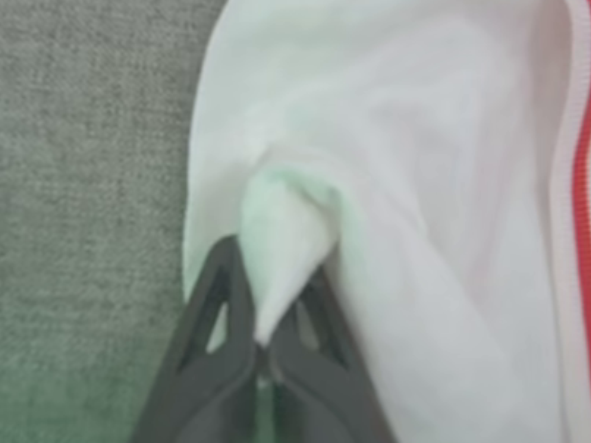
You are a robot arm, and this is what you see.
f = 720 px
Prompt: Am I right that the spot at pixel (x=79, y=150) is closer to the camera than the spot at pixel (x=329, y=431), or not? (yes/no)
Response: No

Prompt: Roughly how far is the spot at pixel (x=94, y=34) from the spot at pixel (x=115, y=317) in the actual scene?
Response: 1.9 inches

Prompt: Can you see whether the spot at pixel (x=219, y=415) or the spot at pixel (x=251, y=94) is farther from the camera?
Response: The spot at pixel (x=251, y=94)

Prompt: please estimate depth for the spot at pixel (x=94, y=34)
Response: 4.8 inches

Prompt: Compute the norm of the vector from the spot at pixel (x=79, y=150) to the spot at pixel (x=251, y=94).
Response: 1.2 inches

